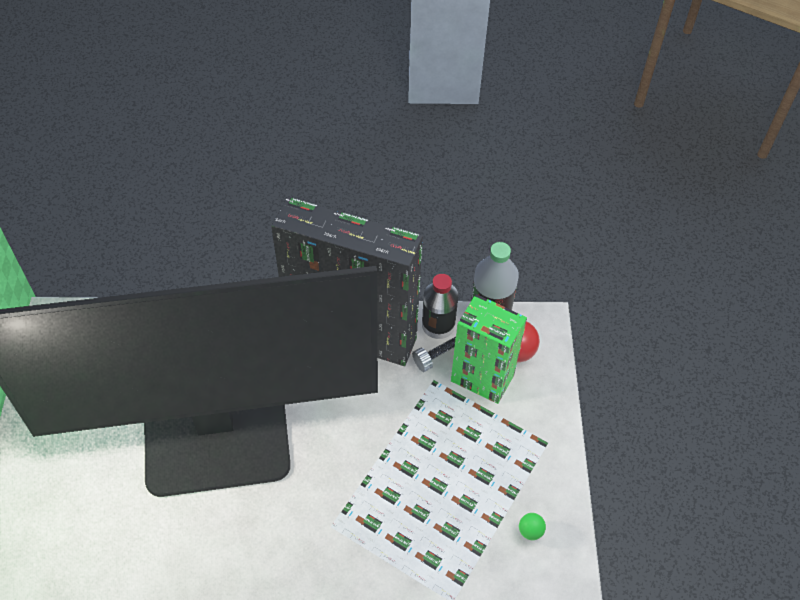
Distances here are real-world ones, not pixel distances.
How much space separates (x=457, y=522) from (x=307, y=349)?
1.170ft

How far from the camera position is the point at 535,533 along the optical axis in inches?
55.82

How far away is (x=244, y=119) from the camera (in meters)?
2.833

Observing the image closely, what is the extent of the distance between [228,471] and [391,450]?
251 mm

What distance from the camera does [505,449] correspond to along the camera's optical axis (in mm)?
1528

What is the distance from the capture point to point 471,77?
2792 millimetres

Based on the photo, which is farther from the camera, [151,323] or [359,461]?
[359,461]

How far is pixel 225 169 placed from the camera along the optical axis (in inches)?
107.23

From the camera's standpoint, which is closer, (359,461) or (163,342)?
(163,342)

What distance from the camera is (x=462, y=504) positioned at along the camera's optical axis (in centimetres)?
147.5

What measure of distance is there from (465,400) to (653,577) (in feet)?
2.624

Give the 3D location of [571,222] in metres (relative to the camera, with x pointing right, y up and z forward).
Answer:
(0.461, 0.208, 2.636)

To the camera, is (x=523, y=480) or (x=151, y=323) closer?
(x=151, y=323)

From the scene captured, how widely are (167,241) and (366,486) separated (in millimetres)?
1301

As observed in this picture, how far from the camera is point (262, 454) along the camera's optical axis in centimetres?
150.6

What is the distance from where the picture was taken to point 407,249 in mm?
1395

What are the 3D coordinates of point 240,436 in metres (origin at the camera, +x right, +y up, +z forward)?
(-0.248, -0.212, 1.522)

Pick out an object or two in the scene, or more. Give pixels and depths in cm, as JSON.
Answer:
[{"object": "ball", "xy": [532, 526], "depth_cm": 141.7}, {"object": "bolt", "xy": [427, 357], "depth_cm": 157.8}]
